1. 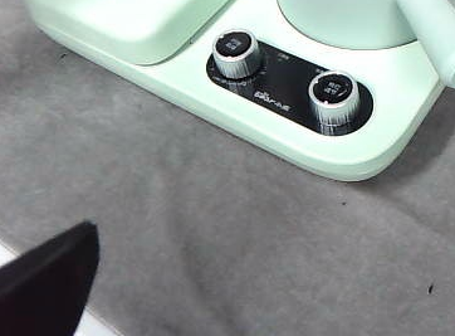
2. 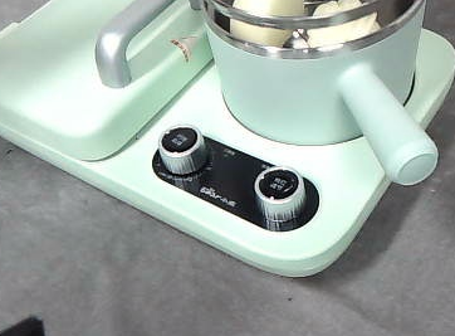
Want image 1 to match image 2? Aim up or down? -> Up
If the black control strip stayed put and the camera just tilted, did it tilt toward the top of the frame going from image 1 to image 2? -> Yes
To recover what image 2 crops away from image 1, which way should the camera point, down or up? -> Down
